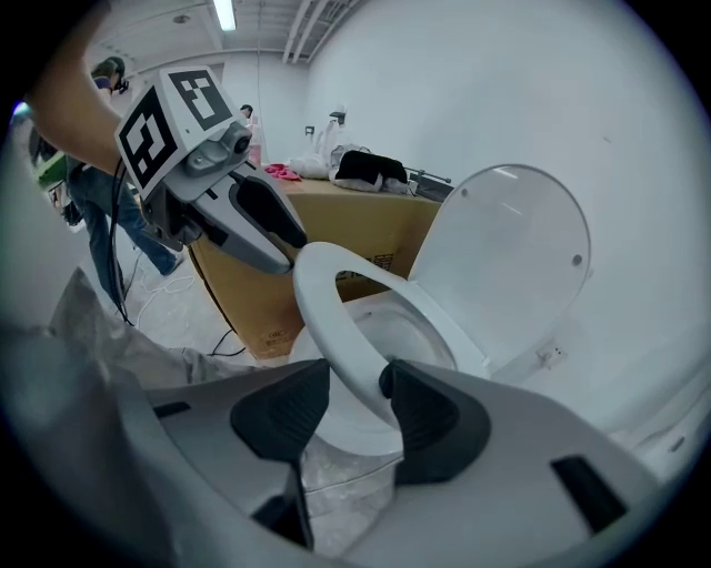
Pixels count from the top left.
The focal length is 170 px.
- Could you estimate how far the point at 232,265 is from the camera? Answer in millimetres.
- 347 millimetres
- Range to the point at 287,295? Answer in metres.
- 0.478 metres
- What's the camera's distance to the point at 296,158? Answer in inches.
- 21.8 inches
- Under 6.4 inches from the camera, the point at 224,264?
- Nope
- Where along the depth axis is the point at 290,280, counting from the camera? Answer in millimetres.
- 449 millimetres
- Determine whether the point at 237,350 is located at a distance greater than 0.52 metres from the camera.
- Yep
